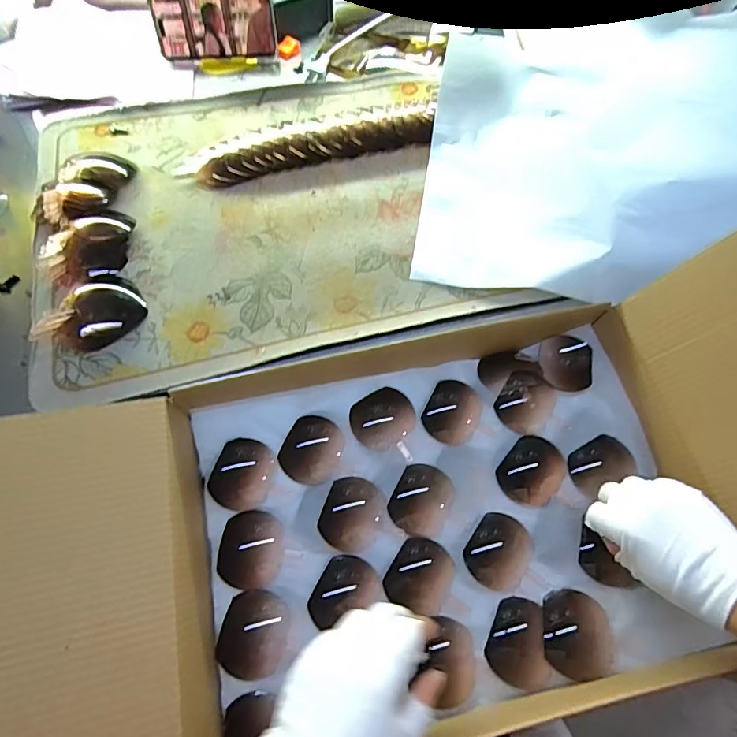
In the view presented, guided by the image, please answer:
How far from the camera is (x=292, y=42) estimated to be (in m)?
0.646

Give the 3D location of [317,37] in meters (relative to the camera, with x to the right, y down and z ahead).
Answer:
(-0.076, -0.495, 0.673)

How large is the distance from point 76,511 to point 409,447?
0.289 metres

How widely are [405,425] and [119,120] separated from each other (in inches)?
20.46

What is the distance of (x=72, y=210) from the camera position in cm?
47.6

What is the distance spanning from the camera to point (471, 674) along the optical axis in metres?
0.394

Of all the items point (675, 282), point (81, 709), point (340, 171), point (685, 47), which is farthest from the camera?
point (685, 47)

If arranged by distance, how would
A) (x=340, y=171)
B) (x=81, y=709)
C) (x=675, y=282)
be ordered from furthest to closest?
(x=340, y=171), (x=675, y=282), (x=81, y=709)

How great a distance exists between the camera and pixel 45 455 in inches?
13.82

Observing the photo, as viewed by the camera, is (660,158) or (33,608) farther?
(660,158)

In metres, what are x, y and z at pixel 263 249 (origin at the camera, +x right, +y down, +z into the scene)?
(-0.112, -0.127, 0.485)

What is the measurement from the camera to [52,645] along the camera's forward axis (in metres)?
0.315

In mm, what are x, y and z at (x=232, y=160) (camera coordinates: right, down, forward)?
(-156, -240, 523)

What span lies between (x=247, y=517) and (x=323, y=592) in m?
0.101

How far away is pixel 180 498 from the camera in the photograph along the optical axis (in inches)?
15.28

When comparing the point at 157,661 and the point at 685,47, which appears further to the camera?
the point at 685,47

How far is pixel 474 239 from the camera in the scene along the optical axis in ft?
1.617

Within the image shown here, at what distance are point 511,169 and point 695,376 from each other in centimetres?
29.6

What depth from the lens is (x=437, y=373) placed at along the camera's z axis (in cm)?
49.5

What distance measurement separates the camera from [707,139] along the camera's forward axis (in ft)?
1.735

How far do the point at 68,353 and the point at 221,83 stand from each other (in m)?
0.439

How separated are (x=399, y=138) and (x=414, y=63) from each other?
0.174 metres

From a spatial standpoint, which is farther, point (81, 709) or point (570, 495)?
point (570, 495)
